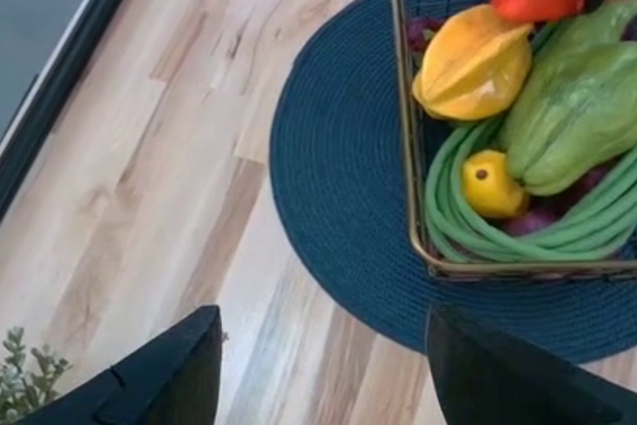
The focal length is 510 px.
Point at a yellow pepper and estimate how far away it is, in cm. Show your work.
Location: (476, 61)
Edges: (450, 119), (497, 12)
Apparent span = √((497 − 450)² + (119 − 12)²) = 117 px
True span ≈ 7.9 cm
Distance = focal length × true span ÷ apparent span = 510 × 7.9 ÷ 117 = 34.4 cm
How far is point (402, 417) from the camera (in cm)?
37.3
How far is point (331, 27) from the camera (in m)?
0.496
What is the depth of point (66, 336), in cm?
43.2
